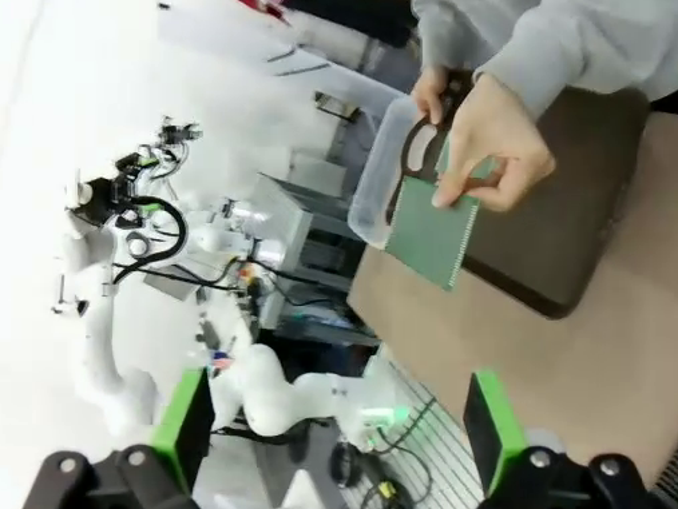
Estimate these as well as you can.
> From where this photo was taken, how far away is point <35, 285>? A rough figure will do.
Approx. 307 centimeters
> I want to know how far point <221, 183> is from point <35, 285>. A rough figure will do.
Approx. 163 centimeters
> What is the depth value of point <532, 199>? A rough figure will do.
Approx. 58 centimeters
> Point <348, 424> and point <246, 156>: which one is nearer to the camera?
Point <348, 424>
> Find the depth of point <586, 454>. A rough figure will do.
Approx. 55 centimeters
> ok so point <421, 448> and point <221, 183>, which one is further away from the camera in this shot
Point <221, 183>
